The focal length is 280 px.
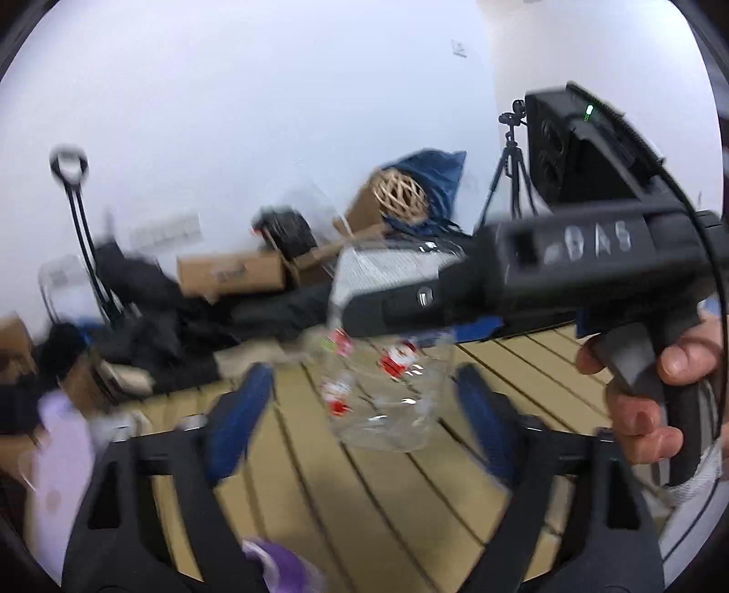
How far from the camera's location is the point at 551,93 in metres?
0.08

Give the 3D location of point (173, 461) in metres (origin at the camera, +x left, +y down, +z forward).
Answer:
(0.057, 0.052, 0.059)

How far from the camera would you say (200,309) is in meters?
0.59

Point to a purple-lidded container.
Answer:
(283, 566)

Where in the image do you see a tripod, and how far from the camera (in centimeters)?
[510, 169], 92.9 centimeters

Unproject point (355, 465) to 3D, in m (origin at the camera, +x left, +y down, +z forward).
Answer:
(0.007, 0.187, 0.261)

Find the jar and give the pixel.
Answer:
(387, 388)

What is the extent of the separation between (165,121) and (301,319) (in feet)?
2.53

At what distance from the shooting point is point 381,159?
0.93 metres

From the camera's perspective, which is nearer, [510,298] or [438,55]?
[510,298]

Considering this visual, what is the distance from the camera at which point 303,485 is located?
0.780ft

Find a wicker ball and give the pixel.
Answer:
[401,196]

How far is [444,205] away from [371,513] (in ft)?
2.85

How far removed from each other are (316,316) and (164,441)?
1.276 ft

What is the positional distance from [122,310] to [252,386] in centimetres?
67.9

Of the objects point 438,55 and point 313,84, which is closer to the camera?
point 313,84

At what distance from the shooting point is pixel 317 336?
459 mm

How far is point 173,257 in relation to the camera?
2.437 feet

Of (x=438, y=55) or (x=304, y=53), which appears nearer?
(x=304, y=53)

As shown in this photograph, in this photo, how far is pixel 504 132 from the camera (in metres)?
1.15

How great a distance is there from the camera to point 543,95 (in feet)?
0.28
